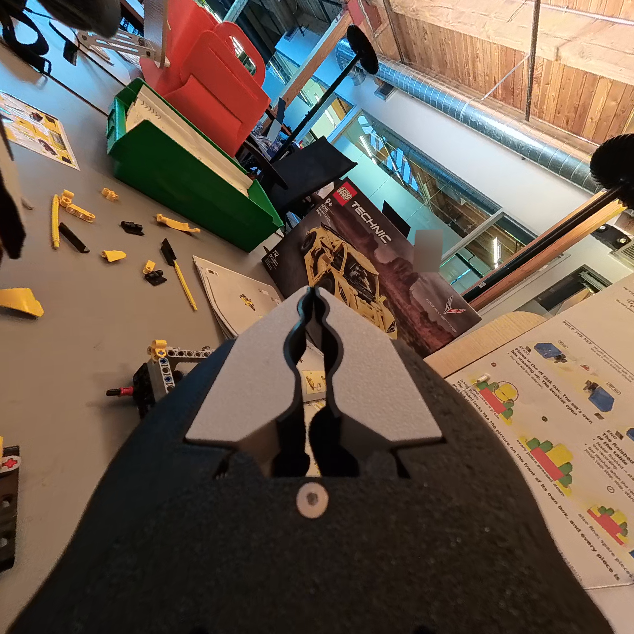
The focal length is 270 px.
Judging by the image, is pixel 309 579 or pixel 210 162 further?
pixel 210 162

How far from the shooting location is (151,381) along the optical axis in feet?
0.675

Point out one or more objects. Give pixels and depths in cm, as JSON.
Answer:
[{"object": "printed sheet", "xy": [549, 428], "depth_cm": 34.6}, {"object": "instruction booklet", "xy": [236, 298], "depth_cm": 42.8}, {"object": "red bag", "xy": [212, 82], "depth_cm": 78.3}, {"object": "green bin", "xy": [185, 174], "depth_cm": 42.2}]

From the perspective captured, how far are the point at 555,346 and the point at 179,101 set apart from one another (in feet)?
3.550

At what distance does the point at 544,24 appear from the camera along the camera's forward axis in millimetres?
2504

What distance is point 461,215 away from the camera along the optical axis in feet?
13.076

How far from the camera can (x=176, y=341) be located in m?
0.284

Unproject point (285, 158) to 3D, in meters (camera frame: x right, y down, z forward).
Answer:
(-0.178, -0.893, 1.503)

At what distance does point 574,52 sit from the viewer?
7.651 ft

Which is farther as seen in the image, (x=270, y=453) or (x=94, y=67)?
(x=94, y=67)

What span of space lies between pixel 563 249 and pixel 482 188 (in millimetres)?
2092

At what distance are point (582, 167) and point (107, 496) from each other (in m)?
3.681

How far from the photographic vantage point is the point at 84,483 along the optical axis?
160 millimetres

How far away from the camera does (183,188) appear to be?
0.439 m

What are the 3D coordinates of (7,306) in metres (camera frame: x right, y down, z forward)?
(-0.215, -0.007, 0.185)

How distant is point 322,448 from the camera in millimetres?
304

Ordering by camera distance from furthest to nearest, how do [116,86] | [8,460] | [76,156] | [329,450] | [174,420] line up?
1. [116,86]
2. [76,156]
3. [329,450]
4. [8,460]
5. [174,420]

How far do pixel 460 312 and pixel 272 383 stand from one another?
1.428 feet
